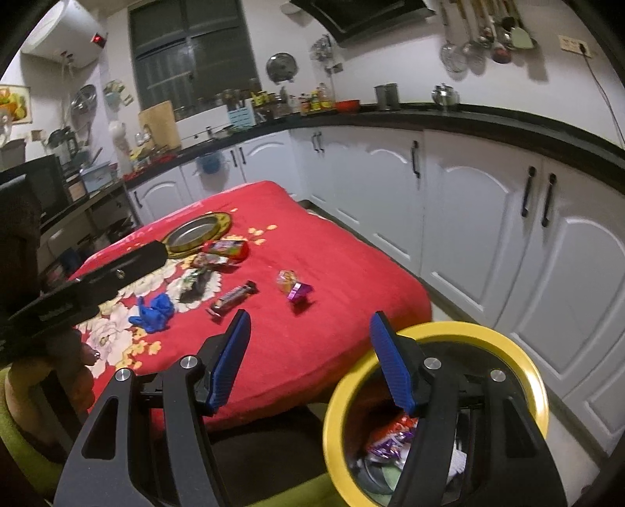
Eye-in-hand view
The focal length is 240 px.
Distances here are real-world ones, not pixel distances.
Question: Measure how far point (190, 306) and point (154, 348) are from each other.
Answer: ~8.8 cm

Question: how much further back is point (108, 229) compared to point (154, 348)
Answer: ~93.5 cm

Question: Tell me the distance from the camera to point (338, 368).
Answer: ~24.1 cm

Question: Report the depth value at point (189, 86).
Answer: ~160.8 cm

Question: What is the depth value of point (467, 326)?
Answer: ~26.2 cm

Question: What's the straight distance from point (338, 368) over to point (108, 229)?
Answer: ~171.7 cm

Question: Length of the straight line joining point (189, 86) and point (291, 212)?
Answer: ~214.7 cm

